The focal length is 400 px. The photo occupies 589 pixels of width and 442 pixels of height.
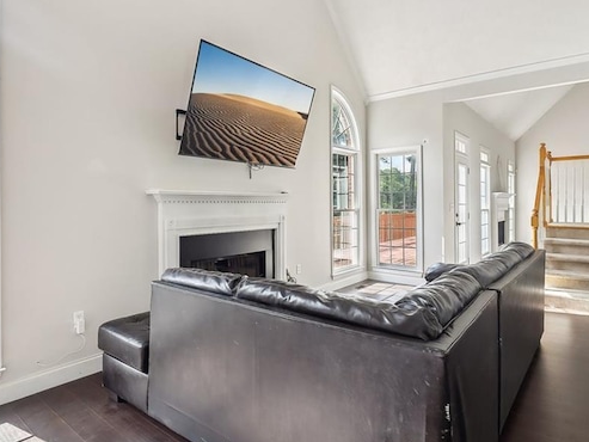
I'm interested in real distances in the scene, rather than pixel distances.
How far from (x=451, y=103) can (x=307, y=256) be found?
299cm

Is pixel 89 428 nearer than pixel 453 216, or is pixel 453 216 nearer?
pixel 89 428

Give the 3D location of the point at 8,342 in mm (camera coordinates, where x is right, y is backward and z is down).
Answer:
(-1727, -2279, 733)

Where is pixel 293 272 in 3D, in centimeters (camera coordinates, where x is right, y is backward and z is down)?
(-2, -466, 61)

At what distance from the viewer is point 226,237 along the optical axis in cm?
376

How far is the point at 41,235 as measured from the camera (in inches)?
95.7

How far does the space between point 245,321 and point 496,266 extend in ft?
4.76

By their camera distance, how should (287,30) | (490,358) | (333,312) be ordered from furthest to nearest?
(287,30)
(490,358)
(333,312)

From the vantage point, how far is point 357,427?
4.25 feet

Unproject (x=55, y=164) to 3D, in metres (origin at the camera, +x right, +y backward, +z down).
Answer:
(-1.56, -2.51, -0.37)

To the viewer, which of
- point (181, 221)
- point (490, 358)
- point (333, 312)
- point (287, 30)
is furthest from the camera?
point (287, 30)

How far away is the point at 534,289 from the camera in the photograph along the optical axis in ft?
9.53

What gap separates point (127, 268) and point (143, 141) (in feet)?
3.25

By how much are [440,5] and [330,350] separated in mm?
4666

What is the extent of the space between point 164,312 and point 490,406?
1.51m

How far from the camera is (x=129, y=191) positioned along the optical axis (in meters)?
2.95

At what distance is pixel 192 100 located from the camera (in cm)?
316

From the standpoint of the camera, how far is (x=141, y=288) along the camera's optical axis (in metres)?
3.04

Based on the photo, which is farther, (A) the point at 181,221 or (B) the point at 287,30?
(B) the point at 287,30

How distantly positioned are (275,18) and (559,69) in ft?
11.1

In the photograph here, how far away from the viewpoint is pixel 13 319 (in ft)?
7.54

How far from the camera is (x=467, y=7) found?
15.2 feet

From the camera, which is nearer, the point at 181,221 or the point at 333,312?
the point at 333,312
